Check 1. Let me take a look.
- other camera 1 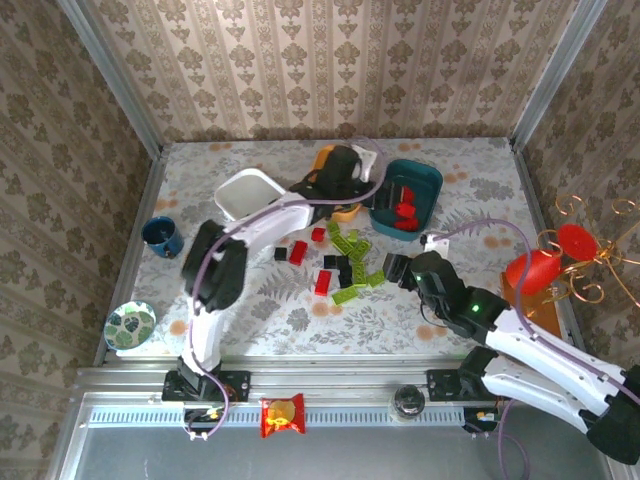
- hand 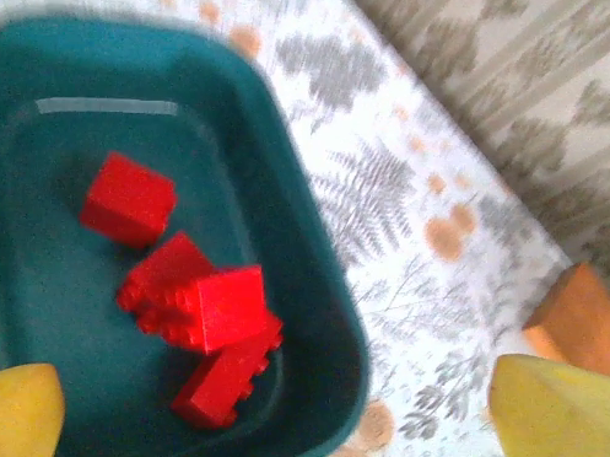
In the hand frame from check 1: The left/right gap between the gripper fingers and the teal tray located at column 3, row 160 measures 15 cm left.
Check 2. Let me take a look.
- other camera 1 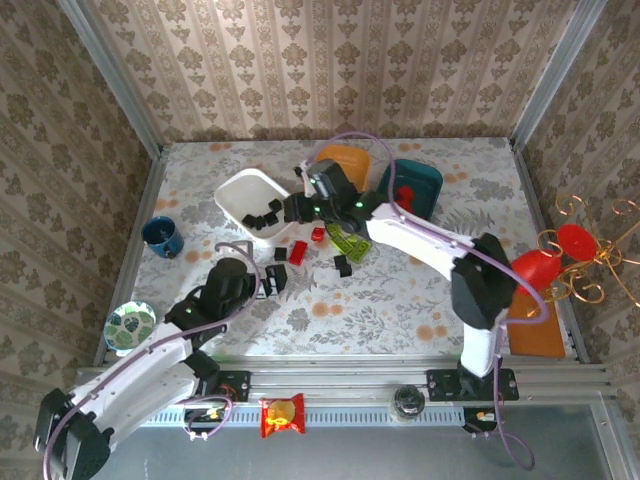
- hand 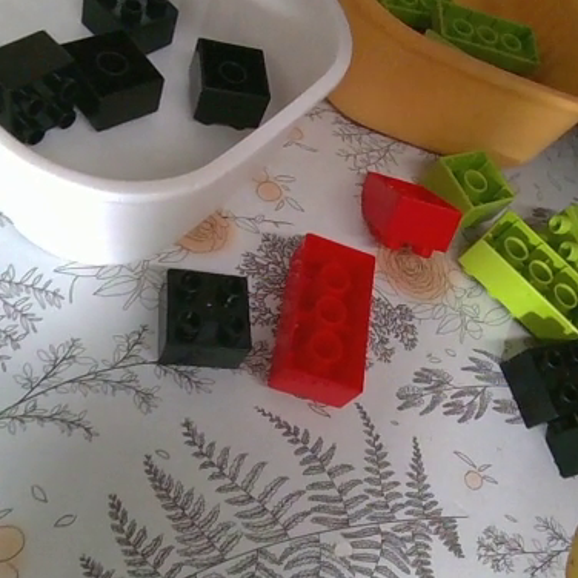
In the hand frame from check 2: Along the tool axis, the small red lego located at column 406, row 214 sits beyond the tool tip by 19 cm.
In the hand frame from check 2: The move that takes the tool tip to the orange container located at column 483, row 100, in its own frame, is 10 cm right, 5 cm up and 23 cm forward.
